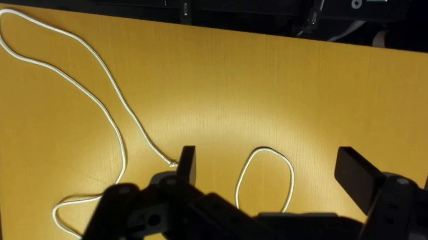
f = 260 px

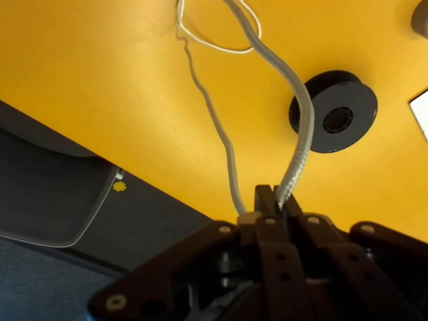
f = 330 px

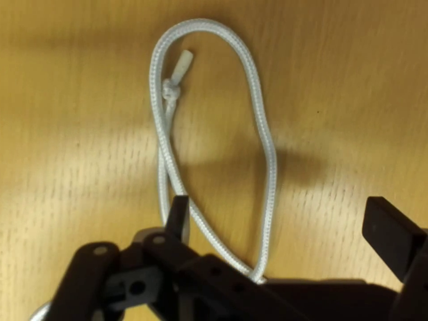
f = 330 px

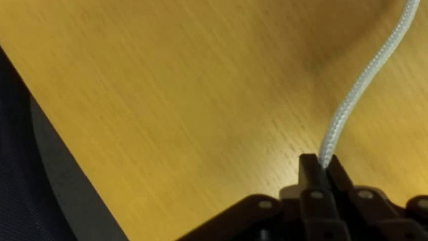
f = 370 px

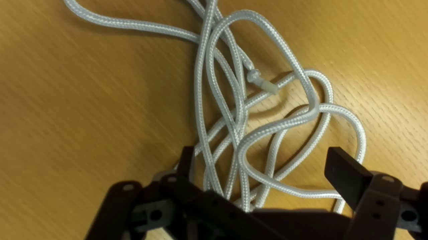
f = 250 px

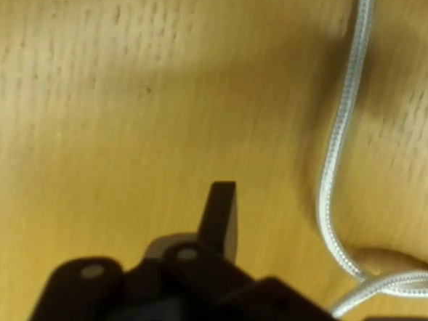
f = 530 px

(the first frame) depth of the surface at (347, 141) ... 54.5 cm
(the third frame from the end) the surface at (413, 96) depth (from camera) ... 19.4 cm
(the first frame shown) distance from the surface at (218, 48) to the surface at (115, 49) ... 19.3 cm
